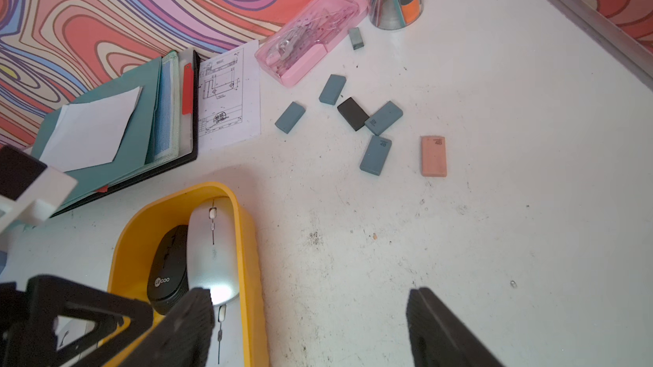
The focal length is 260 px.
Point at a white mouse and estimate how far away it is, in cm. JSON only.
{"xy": [211, 237], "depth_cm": 29.6}
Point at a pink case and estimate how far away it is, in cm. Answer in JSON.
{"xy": [292, 51], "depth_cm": 45.9}
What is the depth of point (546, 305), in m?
0.234
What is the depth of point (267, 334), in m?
0.288
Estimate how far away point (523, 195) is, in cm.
27.7
